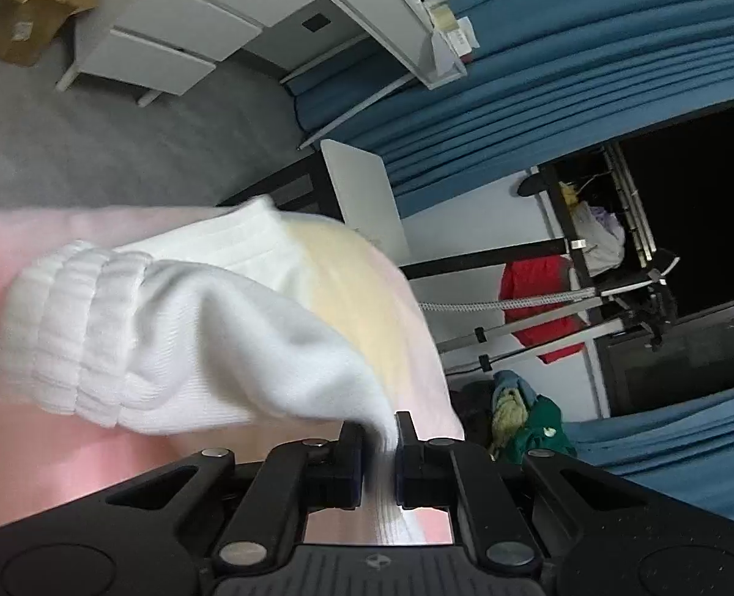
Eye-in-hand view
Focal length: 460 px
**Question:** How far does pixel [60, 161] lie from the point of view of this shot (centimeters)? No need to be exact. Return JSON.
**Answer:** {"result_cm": 90}

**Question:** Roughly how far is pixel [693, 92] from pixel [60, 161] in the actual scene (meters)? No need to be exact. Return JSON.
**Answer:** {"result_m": 2.10}

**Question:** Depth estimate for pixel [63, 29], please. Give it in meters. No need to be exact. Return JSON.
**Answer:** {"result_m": 0.91}

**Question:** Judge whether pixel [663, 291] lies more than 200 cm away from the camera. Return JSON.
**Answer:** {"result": false}

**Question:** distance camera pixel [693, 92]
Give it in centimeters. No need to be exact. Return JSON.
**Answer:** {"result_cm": 131}

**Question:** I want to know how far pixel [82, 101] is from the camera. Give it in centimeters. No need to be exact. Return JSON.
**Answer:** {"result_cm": 97}

